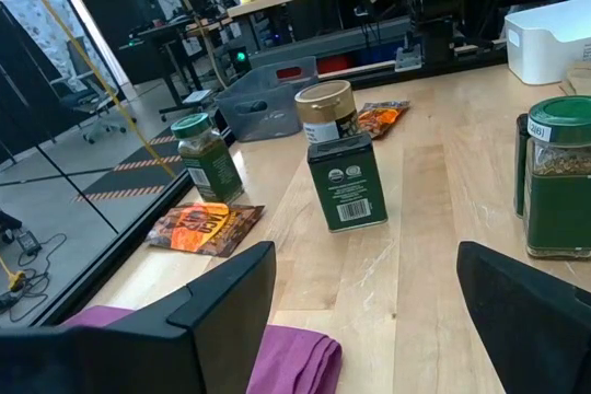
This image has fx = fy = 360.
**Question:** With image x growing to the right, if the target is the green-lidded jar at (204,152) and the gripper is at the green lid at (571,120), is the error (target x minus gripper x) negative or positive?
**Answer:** negative

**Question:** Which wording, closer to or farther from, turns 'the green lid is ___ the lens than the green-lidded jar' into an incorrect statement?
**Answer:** farther from

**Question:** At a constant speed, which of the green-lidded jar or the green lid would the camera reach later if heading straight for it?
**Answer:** the green-lidded jar

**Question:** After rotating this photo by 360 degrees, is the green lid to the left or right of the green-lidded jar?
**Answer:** right

